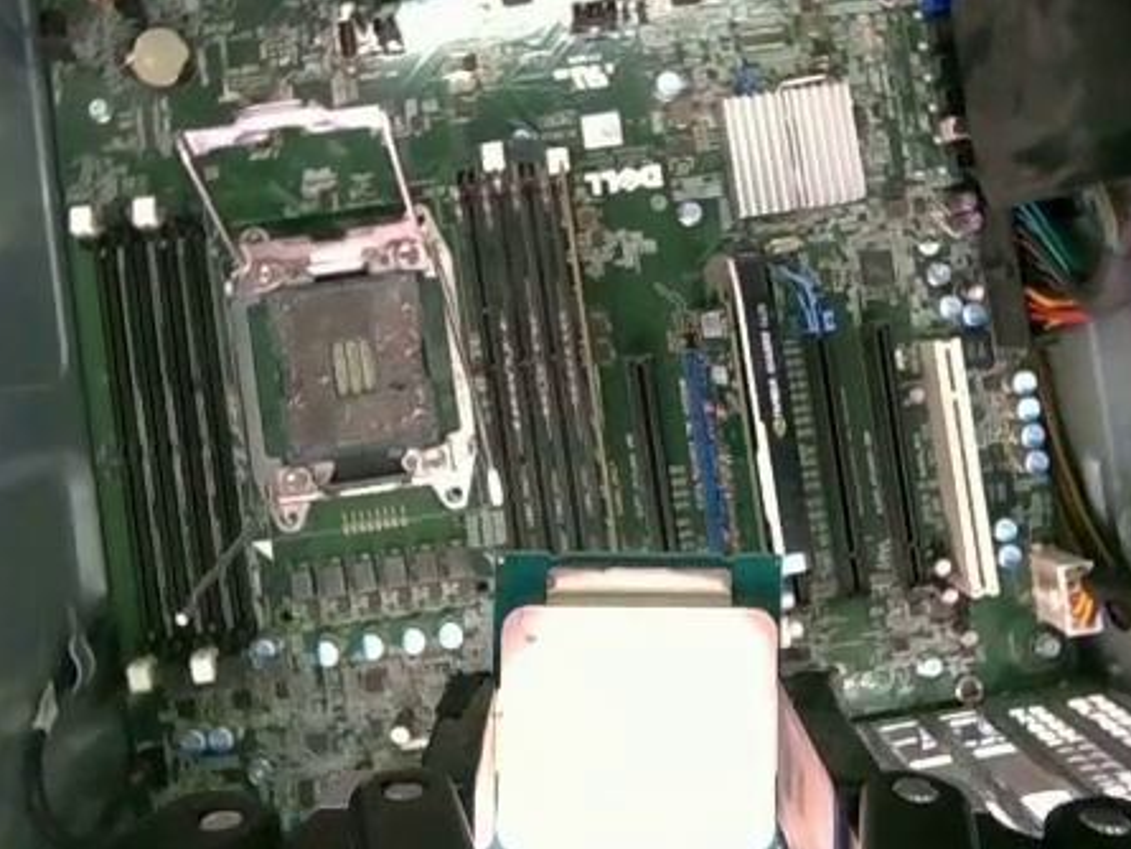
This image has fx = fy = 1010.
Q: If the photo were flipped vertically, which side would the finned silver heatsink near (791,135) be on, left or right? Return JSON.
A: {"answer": "right"}
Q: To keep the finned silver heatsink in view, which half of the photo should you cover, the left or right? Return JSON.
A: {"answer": "left"}
